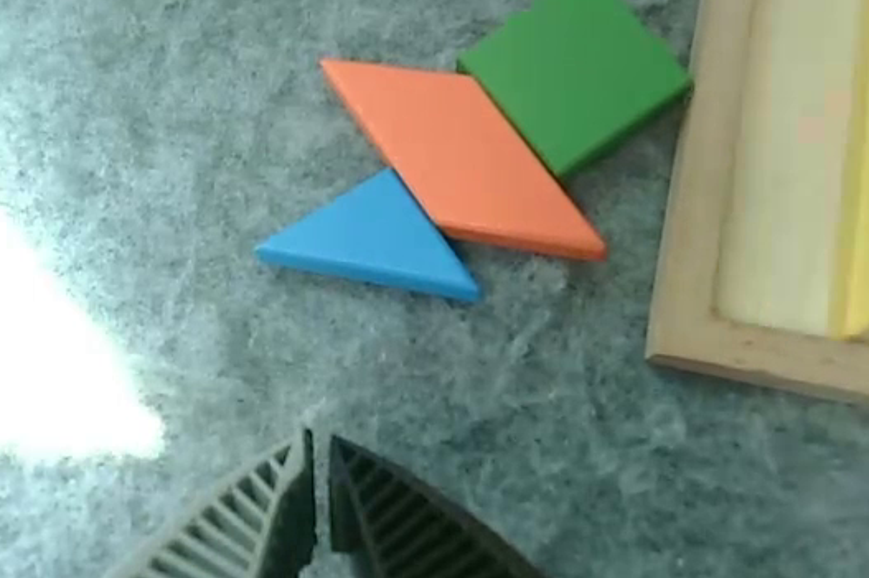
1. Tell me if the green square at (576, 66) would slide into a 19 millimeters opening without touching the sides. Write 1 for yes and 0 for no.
0
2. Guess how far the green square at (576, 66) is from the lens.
14.4 centimeters.
